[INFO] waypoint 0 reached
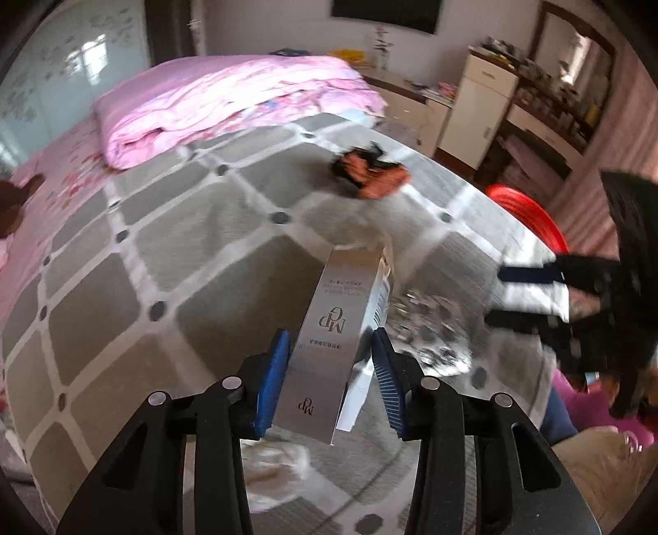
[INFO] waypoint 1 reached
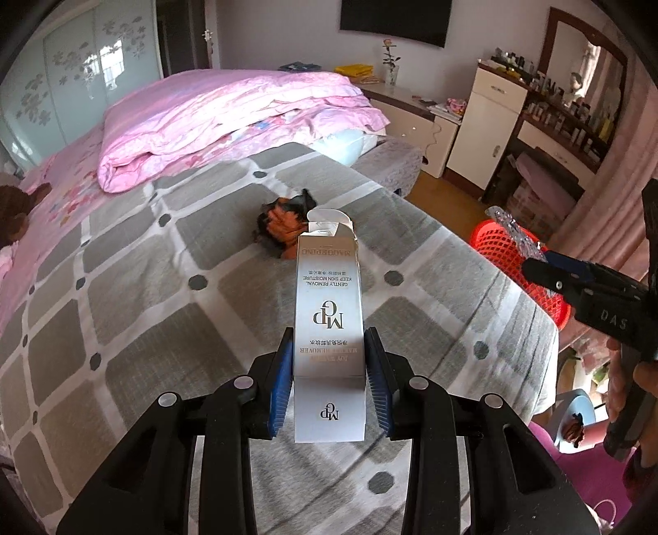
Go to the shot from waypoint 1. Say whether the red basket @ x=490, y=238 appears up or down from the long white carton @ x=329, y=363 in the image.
Up
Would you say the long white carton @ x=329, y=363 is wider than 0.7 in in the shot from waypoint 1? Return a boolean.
True
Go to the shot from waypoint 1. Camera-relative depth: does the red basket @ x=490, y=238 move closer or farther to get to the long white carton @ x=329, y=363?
Closer
